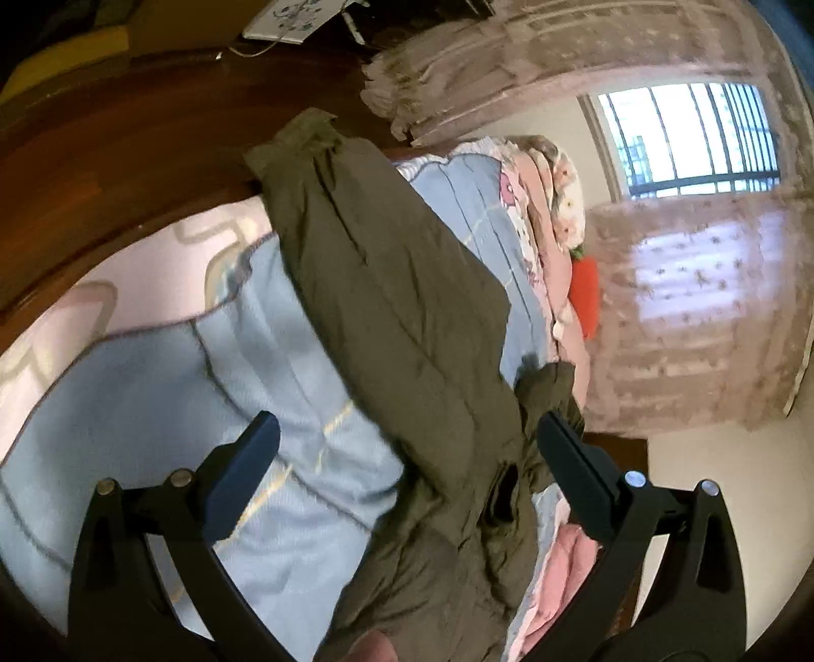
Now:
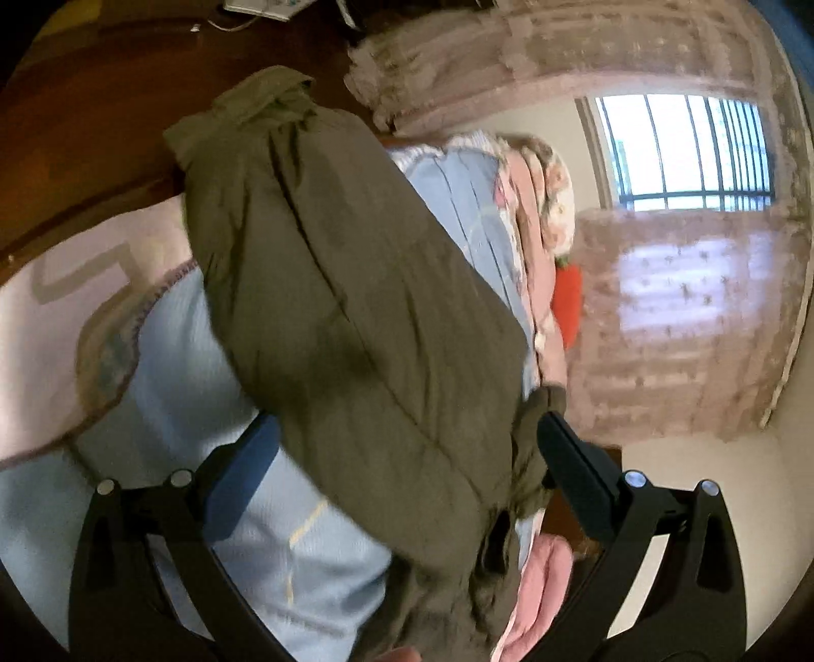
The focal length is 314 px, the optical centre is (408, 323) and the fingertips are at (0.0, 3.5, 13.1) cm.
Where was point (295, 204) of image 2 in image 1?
[333, 199]
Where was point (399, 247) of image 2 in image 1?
[403, 227]
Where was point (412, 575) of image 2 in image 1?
[419, 482]
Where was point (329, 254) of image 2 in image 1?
[356, 228]
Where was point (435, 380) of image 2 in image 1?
[430, 316]
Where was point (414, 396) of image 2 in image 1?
[414, 325]
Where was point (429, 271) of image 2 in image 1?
[425, 243]
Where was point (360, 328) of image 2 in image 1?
[376, 272]
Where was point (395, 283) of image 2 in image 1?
[400, 249]
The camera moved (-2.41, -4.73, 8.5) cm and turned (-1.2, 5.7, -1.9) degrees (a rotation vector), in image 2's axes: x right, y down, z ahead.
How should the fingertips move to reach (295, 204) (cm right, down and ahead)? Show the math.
Same point in image 1: (333, 199)
Lens distortion: too large to triangulate
Depth ≈ 13.2 cm
Right of the camera ≈ -5.3 cm
Down from the camera ≈ -5.6 cm
Offset = (right, down, depth) − fingertips = (-5.3, -5.6, 13.2) − (0.0, 3.5, 13.1) = (-5.3, -9.1, 0.1) cm
If I closed now, would that point be between the fingertips? no
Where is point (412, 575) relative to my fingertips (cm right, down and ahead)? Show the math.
Same point in image 1: (419, 482)
Lens distortion: too large to triangulate
Depth ≈ 18.3 cm
Right of the camera ≈ 0.3 cm
Down from the camera ≈ 19.3 cm
Offset = (right, down, depth) − fingertips = (0.3, 19.3, 18.3) − (0.0, 3.5, 13.1) = (0.3, 15.8, 5.2) cm
If I closed now, would that point be between the fingertips? no
